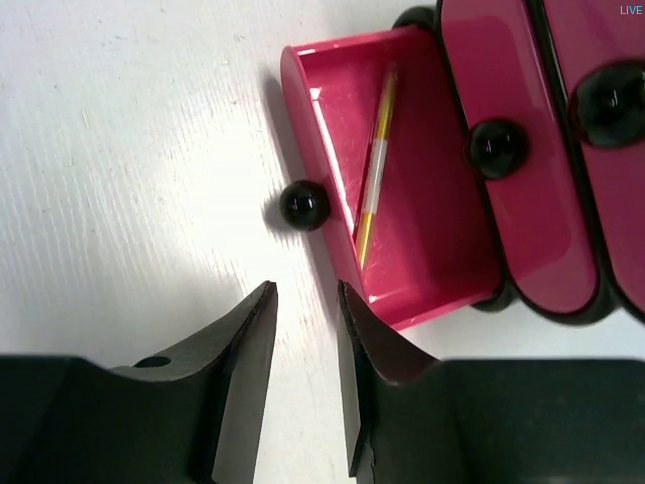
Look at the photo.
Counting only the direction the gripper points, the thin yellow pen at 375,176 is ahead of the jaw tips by 11.4 centimetres.
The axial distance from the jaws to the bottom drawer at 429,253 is 8.9 centimetres.
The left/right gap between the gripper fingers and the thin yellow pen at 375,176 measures 3.9 centimetres to the right.
